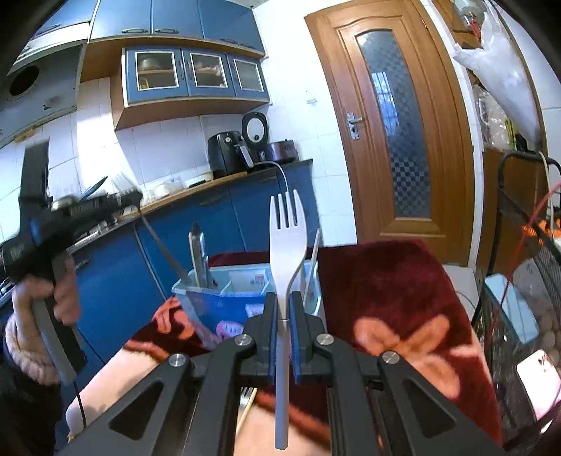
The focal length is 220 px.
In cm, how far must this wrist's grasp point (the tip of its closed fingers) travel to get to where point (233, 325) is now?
12.2

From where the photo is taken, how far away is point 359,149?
3.987 ft

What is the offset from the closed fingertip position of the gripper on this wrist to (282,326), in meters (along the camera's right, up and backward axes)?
(-0.001, -0.010, 0.016)

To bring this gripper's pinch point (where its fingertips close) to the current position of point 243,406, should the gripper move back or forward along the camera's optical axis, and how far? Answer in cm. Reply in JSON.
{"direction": "forward", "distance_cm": 5.7}

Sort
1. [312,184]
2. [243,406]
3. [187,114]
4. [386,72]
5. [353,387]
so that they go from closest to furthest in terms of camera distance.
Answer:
[353,387]
[243,406]
[386,72]
[187,114]
[312,184]

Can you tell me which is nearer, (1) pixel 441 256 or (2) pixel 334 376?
(2) pixel 334 376

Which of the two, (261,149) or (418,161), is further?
(261,149)

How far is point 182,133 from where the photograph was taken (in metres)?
1.19

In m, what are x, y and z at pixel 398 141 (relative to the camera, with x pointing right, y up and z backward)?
(0.711, 0.616, -1.052)

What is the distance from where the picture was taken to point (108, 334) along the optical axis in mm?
534

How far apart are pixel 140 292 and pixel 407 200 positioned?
1494 millimetres

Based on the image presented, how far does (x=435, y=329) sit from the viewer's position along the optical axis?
21.5cm

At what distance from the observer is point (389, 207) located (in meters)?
1.27

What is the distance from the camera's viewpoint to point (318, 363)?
0.232 ft

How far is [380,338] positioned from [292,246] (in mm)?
214

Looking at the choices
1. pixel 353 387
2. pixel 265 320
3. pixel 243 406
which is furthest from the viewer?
pixel 243 406

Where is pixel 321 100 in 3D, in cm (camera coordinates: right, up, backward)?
(27.3, 97.0, -120.8)

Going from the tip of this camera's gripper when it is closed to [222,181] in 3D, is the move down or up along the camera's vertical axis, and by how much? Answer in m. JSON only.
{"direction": "up", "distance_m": 0.307}

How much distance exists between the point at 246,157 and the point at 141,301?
36.11 inches

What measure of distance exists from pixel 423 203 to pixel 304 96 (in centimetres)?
108.5

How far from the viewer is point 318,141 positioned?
1374 mm

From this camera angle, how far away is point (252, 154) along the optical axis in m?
1.34

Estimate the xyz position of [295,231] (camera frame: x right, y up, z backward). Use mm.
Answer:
(8, 7, -129)

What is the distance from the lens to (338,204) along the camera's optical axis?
4.965 feet

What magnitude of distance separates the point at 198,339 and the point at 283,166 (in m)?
1.13

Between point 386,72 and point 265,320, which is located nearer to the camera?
point 265,320

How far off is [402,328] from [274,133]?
5.344ft
